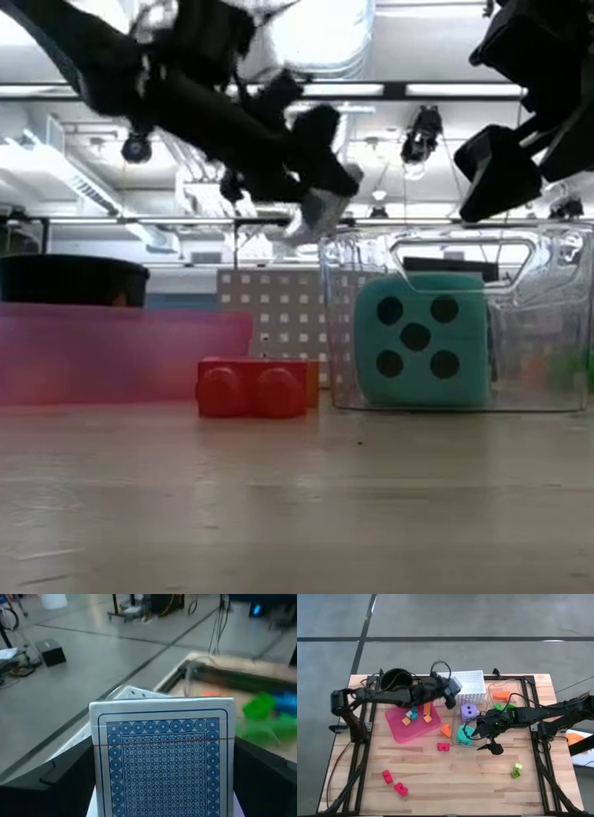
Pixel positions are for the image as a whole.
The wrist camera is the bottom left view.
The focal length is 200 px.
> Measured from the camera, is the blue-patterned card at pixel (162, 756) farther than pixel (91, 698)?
no
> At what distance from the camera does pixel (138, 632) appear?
approximately 3.74 m
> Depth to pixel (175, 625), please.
approximately 3.86 m
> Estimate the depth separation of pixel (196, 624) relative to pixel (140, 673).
approximately 1.35 m
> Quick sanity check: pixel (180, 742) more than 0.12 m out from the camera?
no
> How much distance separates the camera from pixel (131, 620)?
approximately 4.41 m
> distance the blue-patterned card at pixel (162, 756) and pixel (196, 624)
approximately 4.16 m
